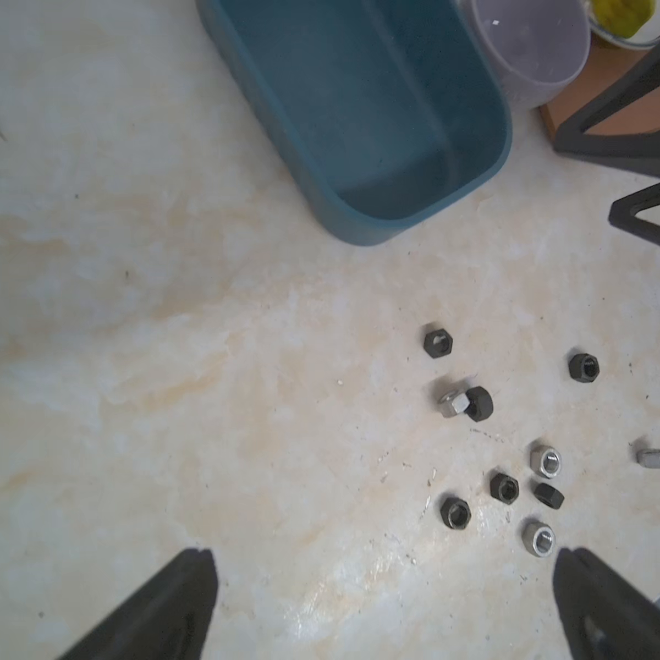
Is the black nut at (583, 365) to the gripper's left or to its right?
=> right
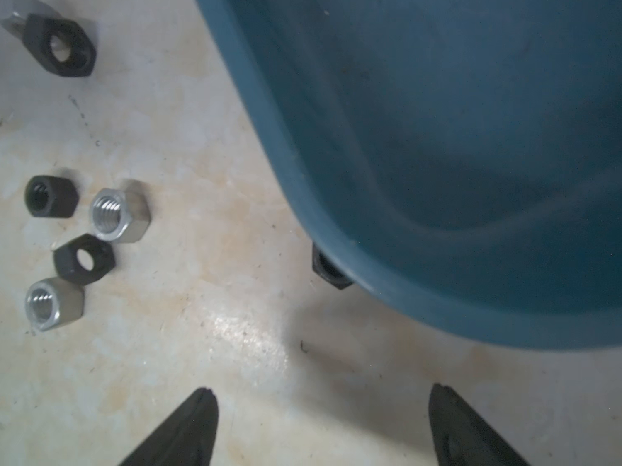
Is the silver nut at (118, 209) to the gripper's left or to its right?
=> left
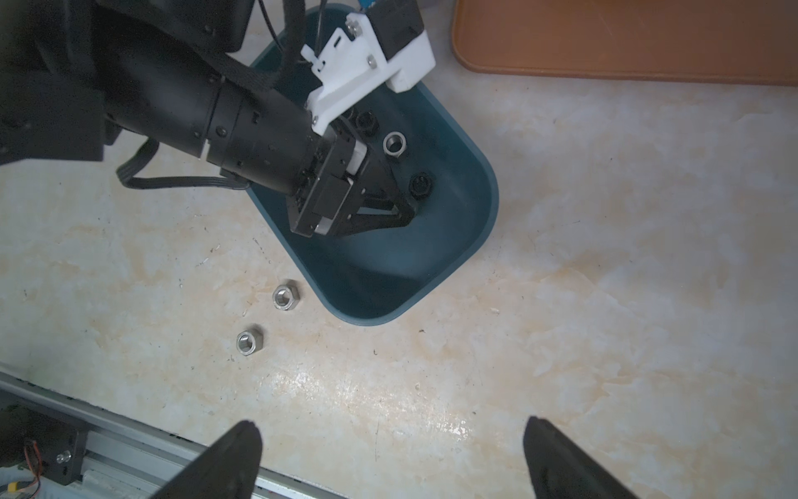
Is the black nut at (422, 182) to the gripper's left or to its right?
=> right
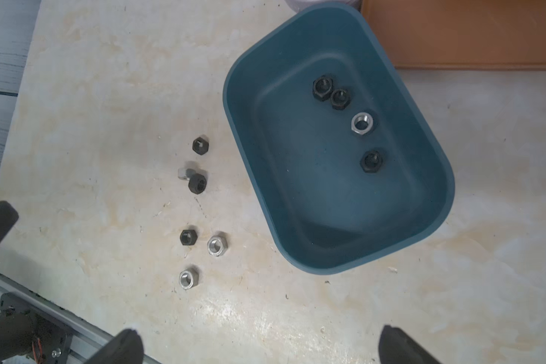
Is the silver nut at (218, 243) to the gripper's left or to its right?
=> left
